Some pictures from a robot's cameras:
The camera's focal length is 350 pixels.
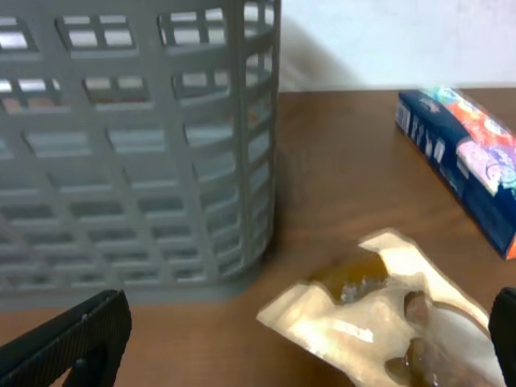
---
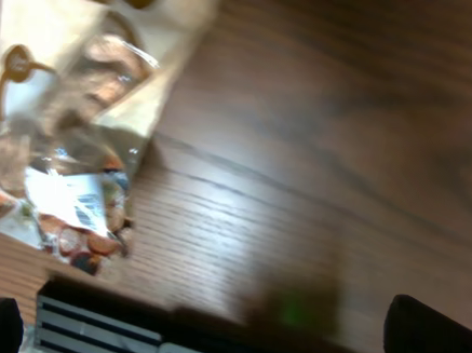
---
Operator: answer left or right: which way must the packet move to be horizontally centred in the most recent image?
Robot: right
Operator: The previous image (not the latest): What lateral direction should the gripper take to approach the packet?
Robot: right
